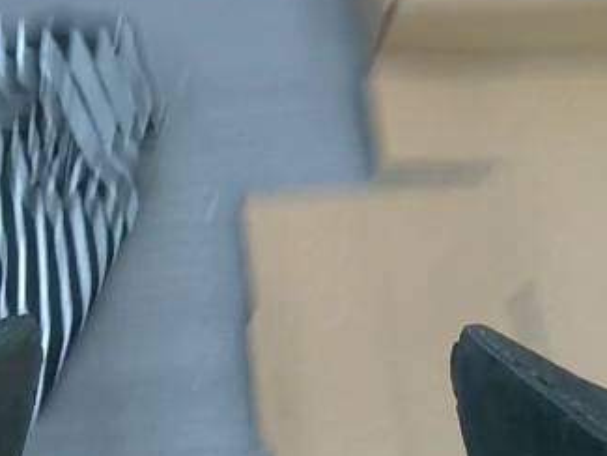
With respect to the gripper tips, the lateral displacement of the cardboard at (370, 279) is 5.9 cm to the right.
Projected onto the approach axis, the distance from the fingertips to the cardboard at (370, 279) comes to 12.5 cm.
